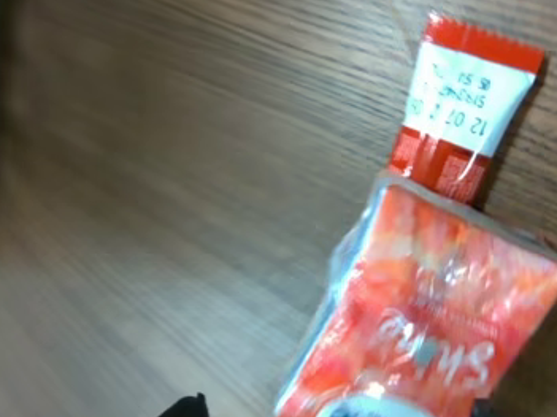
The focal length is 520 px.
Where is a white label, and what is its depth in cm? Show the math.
Location: (465, 94)
Edges: (412, 85), (511, 115)
Span in the image = sqrt((511 - 412)^2 + (115 - 85)^2) = 103 px
Actual span: about 2.9 cm
Distance = focal length * actual span / span in the image = 520 * 2.9 / 103 = 14.6 cm
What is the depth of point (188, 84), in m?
0.210
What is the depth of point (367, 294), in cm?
12.7
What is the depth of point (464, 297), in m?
0.123
